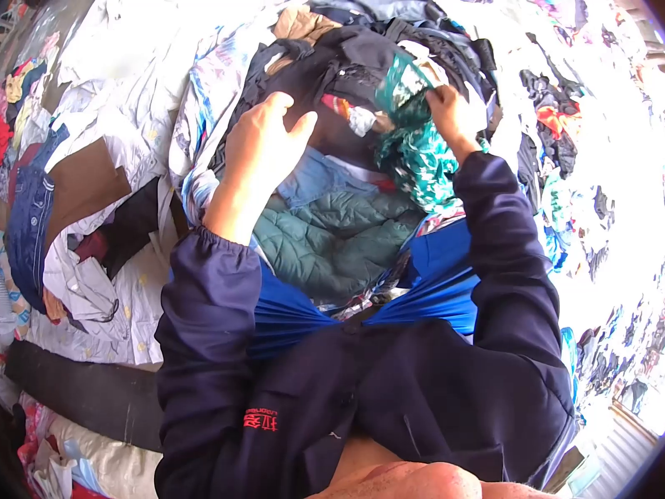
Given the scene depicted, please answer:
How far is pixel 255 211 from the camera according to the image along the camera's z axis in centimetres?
27.0

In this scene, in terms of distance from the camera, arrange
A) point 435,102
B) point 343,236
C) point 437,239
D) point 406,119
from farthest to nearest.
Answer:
point 343,236 → point 437,239 → point 406,119 → point 435,102

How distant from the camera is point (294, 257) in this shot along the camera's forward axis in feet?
1.981

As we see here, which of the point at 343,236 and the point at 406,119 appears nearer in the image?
the point at 406,119

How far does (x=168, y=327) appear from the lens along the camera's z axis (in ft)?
0.840

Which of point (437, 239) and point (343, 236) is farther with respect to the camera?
point (343, 236)

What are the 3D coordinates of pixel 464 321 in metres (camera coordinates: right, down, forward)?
(0.254, 0.139, 0.429)

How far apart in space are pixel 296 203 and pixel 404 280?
37.6 centimetres

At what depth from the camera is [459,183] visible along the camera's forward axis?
0.395 meters

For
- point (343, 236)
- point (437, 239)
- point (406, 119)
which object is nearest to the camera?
point (406, 119)

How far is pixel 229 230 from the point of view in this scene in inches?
9.99

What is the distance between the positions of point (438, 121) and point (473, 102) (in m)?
0.416

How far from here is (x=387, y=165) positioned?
2.190 ft

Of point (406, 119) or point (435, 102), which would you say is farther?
point (406, 119)

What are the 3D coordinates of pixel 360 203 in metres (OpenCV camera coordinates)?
(0.083, -0.135, 0.740)

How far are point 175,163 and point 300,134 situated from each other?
0.593m

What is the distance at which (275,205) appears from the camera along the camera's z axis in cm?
70.4

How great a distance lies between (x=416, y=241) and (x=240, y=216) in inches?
18.31

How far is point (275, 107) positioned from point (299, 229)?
468 millimetres

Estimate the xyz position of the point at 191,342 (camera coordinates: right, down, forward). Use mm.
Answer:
(-160, 109, 247)

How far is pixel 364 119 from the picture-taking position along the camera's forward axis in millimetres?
614

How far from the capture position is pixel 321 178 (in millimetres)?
710

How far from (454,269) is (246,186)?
1.344 ft
